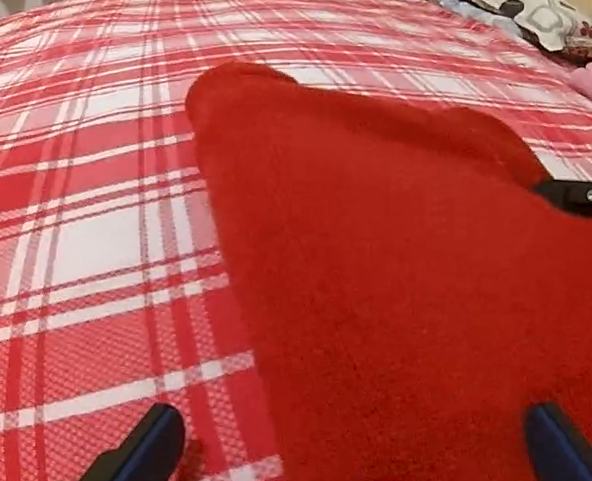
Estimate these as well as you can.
| farther from lens, the spot at x=336, y=478 or the spot at x=75, y=74 | The spot at x=75, y=74. |
| range to the spot at x=166, y=205 | 0.21 m. |
| the spot at x=450, y=105 depth value | 0.37 m. |
| the spot at x=383, y=63 distance to camera | 0.44 m. |
| depth at the spot at x=218, y=391 | 0.13 m. |
| lens-to-spot at x=410, y=467 distance | 0.10 m. |
